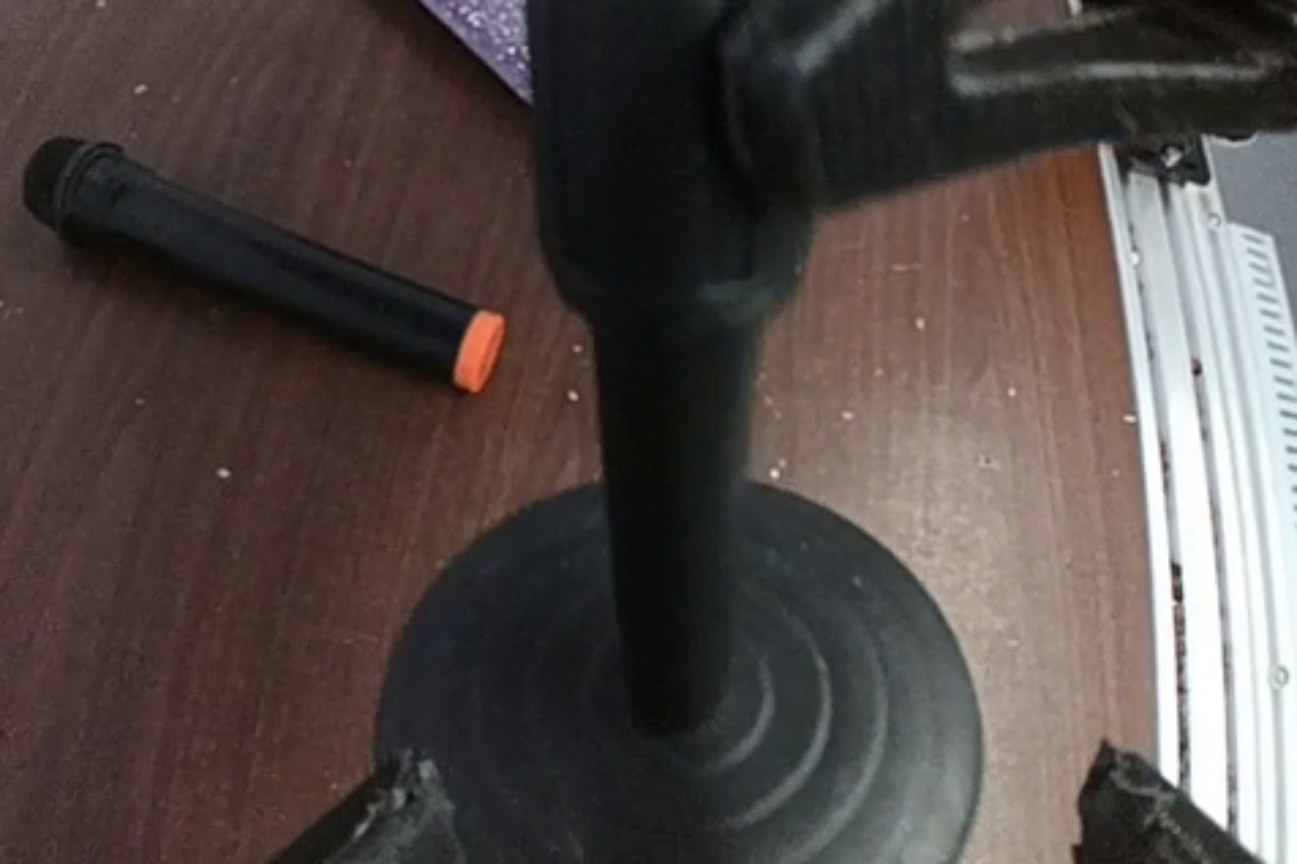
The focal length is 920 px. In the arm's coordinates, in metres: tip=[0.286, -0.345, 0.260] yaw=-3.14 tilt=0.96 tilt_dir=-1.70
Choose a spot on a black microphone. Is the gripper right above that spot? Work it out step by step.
Black microphone: at (96, 197)
Going straight down, the gripper lands at: (708, 811)
Error right in the picture ≈ -0.259 m
Error up in the picture ≈ 0.208 m
Picture right, in the arm's axes = (cos(yaw), sin(yaw)) = (cos(-3.14), sin(-3.14)) = (-1.000, -0.002)
Picture up, in the arm's axes = (-sin(yaw), cos(yaw)) = (0.002, -1.000)
Move = error right × picture right + error up × picture up = -0.259 × (-1.000, -0.002) + 0.208 × (0.002, -1.000) = (0.259, -0.207) m
Target = tip + move = (0.286, -0.345) + (0.259, -0.207) = (0.545, -0.552) m
Distance to move = √(0.259² + (-0.207)²) = 0.332 m
Lined up (within 0.02 m)? 0.332 ≥ 0.02, so no
